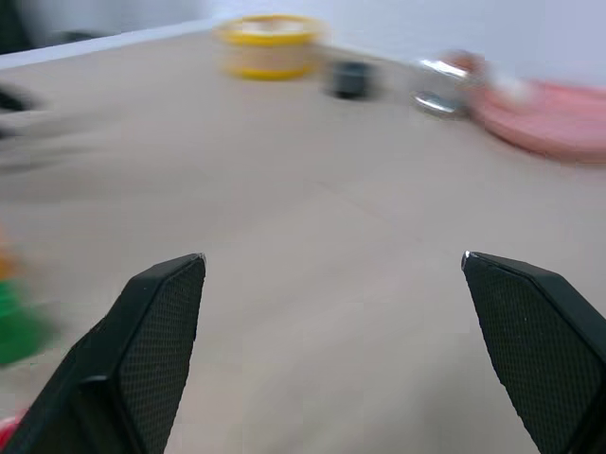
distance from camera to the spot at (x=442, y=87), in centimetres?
46.4 centimetres
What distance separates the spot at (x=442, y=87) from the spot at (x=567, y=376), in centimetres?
46.8 centimetres
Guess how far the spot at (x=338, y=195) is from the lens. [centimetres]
33.4 centimetres
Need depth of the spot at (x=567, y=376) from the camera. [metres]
0.063 metres
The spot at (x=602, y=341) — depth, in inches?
2.3 inches
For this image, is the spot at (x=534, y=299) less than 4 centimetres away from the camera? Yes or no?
no
